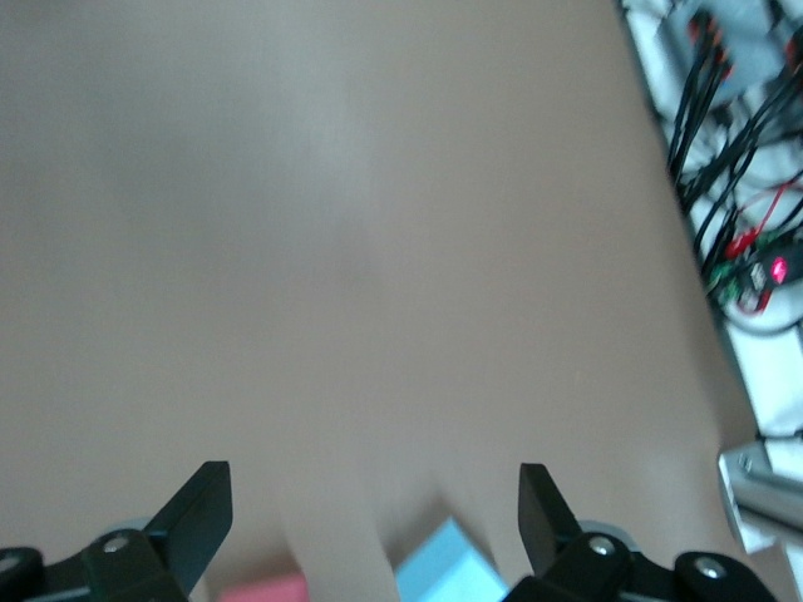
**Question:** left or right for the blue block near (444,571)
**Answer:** Right.

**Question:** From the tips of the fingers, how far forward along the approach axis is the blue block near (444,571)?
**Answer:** 151 mm.

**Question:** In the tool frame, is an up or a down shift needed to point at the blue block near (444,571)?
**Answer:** Down.

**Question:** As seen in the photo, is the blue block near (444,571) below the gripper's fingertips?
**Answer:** Yes.

